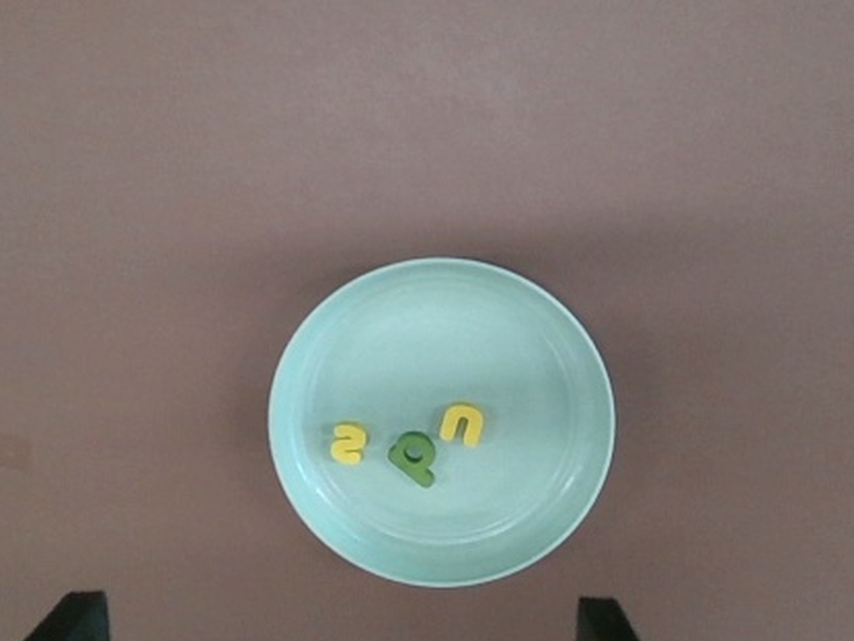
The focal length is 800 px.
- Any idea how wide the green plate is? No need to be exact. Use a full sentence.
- The true width of the green plate is 20 cm.
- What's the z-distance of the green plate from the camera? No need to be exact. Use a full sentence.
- The green plate sits 47 cm from the camera.
